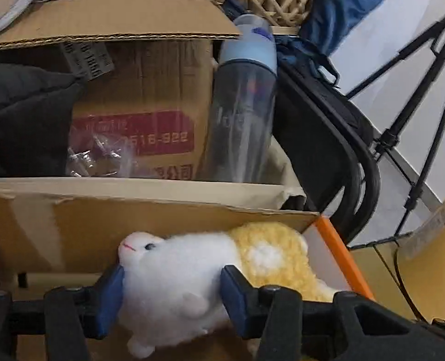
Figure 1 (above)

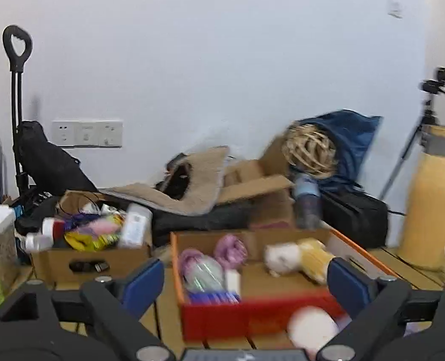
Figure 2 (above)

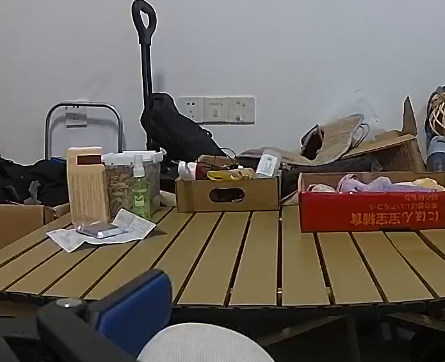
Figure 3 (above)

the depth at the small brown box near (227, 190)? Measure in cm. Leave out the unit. 99.1
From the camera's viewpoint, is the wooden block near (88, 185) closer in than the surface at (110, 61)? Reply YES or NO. YES
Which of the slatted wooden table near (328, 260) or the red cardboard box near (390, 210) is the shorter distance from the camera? slatted wooden table
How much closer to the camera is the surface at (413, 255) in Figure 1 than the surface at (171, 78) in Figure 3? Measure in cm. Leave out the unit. 125.9
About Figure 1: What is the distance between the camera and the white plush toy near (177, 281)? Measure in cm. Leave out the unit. 13.7
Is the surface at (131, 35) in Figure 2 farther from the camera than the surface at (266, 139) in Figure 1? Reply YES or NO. YES
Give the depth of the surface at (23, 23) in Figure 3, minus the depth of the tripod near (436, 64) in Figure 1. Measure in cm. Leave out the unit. 91.1
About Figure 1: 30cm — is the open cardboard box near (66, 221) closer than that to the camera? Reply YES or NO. YES
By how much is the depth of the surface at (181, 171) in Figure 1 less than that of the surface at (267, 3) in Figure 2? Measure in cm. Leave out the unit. 70.1
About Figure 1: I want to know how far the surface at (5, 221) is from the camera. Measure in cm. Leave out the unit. 14.1
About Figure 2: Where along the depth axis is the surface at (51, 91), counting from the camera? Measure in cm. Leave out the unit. 95.4
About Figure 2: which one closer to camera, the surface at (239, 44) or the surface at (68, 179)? surface at (68, 179)
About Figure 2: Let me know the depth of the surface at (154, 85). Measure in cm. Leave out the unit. 104.0
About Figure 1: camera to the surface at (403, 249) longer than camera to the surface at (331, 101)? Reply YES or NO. NO
